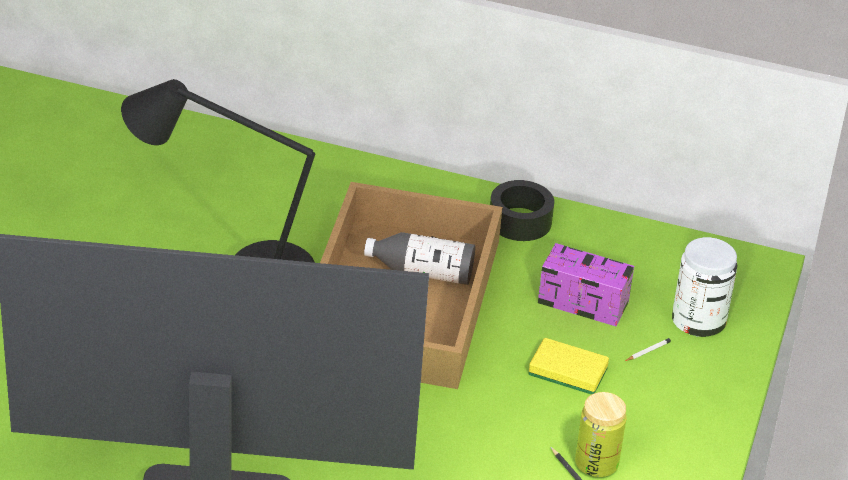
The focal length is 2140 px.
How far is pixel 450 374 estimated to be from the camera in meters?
3.32

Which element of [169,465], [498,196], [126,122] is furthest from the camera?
[498,196]

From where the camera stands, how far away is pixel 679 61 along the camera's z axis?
362.5 centimetres

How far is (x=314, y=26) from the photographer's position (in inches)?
150.14

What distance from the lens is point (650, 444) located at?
3267mm

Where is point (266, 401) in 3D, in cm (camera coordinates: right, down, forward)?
(-21.7, 22.2, 294.8)

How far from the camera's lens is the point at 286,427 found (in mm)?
2976

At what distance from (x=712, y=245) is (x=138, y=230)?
3.138 ft

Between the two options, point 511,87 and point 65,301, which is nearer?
point 65,301

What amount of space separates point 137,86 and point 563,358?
3.618 feet

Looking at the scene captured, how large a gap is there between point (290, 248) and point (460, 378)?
1.317ft

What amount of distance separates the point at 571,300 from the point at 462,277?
0.18 meters

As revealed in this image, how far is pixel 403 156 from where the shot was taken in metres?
3.93

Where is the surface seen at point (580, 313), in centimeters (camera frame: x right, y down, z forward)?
(25.5, 12.0, 349.0)

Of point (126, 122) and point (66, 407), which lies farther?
point (126, 122)

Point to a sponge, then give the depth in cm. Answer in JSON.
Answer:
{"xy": [568, 366], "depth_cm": 335.9}

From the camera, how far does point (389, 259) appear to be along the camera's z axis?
11.527 ft

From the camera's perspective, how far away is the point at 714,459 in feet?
10.66

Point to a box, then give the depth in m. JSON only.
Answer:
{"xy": [585, 284], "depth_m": 3.451}
